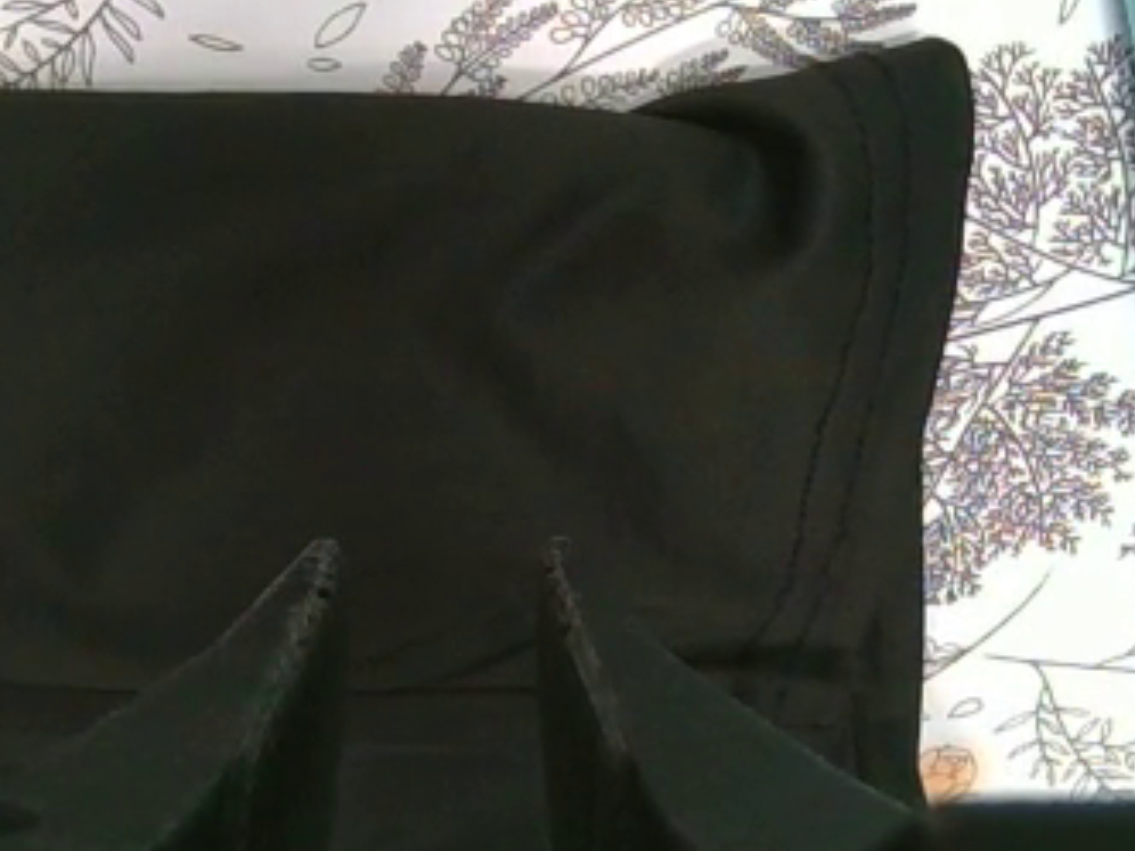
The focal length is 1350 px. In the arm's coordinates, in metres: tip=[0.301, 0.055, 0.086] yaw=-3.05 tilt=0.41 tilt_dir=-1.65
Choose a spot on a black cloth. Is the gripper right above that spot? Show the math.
Black cloth: at (42, 350)
Where the gripper would land: (412, 311)
Offset right in the image ≈ -0.059 m
Offset up in the image ≈ -0.004 m
Image right, in the arm's axes = (cos(yaw), sin(yaw)) = (cos(-3.05), sin(-3.05)) = (-0.996, -0.091)
Image up, in the arm's axes = (-sin(yaw), cos(yaw)) = (0.091, -0.996)
Move = offset right × image right + offset up × image up = -0.059 × (-0.996, -0.091) + (-0.004) × (0.091, -0.996) = (0.058, 0.009) m
New position = tip + move = (0.301, 0.055) + (0.058, 0.009) = (0.359, 0.064) m
Distance to move = √(0.058² + 0.009²) = 0.059 m
Lined up (within 0.02 m)? 0.059 ≥ 0.02, so no
